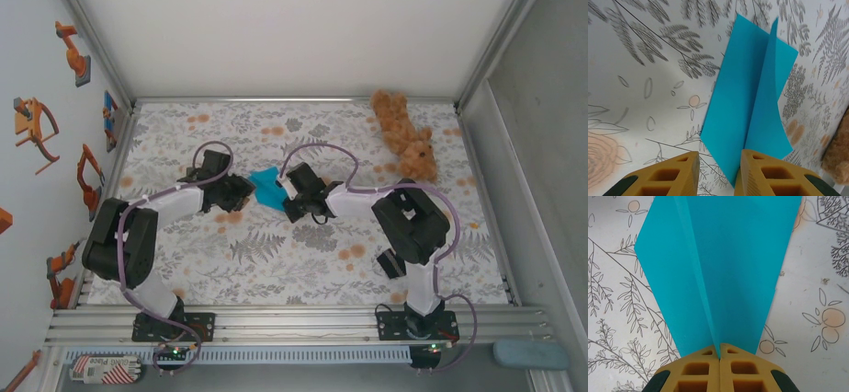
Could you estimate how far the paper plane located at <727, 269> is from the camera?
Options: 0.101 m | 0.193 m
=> 0.101 m
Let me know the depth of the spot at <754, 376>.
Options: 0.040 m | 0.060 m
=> 0.060 m
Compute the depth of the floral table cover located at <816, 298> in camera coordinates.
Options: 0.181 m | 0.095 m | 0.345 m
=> 0.095 m
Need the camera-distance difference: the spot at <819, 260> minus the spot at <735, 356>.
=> 0.022 m
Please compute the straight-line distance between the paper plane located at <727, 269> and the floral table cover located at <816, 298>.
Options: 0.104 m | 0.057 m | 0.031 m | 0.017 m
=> 0.057 m
